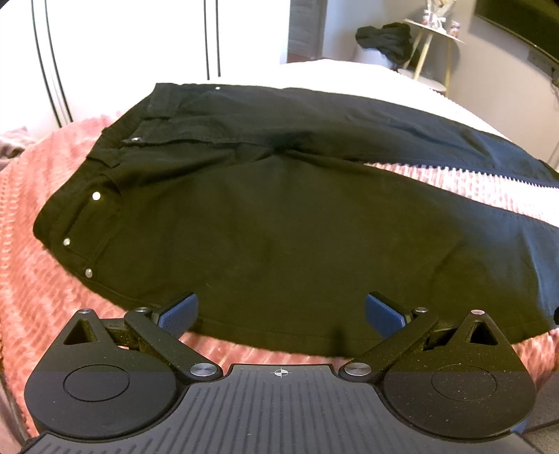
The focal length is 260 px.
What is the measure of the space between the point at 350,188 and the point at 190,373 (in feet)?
0.865

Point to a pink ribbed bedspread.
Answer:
(31, 293)

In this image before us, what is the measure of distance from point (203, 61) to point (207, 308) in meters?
1.393

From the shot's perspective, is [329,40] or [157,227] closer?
[157,227]

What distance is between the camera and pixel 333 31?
1.913 metres

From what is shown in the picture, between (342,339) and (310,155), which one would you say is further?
(310,155)

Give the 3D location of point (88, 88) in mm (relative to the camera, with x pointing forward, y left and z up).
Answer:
(818, 880, 680)

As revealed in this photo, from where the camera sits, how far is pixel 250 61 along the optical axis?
4.220 ft

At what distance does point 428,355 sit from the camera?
6.2 cm

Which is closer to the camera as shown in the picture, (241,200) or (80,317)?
(80,317)

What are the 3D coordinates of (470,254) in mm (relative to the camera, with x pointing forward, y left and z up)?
(239, -213, -20)

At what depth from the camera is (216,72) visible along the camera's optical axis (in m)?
1.213

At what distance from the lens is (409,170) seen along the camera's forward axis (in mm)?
329

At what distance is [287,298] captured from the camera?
0.677ft

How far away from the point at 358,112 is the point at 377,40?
1.712 meters

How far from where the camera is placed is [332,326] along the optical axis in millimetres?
194

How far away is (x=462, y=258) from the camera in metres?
0.236

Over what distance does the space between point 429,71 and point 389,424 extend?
7.301 feet
